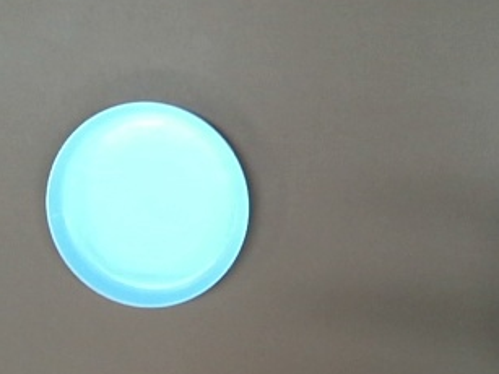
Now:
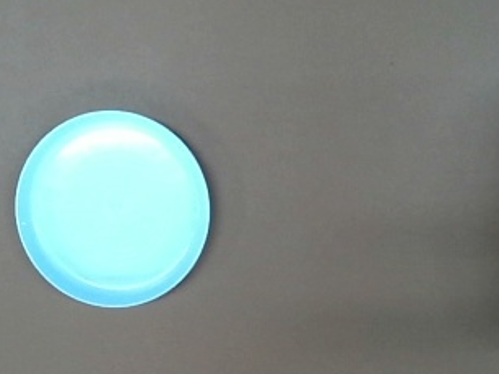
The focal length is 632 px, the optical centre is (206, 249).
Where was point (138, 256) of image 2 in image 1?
[169, 256]
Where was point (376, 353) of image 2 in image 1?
out of view
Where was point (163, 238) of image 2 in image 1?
[196, 240]
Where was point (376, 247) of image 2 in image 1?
[418, 276]
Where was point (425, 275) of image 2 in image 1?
[465, 310]
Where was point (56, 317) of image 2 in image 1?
[77, 308]
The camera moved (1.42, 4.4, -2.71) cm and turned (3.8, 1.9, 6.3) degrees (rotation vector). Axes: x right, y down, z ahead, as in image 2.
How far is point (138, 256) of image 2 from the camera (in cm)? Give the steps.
In image 1: (169, 256)
Lens distortion: small
Corrected for the turn = (169, 256) rotated by (-3.8, -1.9, -6.3) degrees = (151, 303)
Shift in y = 303 - 256 = 47 px
Pixels from centre = 303 - 249 = 54 px
Depth = (focal length * move down - pixels from centre * move ahead) / shift = (632 * 4.4 - 54 * (-2.71)) / 47 = (2780.8 - (-146.34)) / 47 = 2927.14 / 47 = 62.3 cm
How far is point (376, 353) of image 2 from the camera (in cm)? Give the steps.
In image 1: out of view, so can't triangulate
Depth by eye: about 61.4 cm
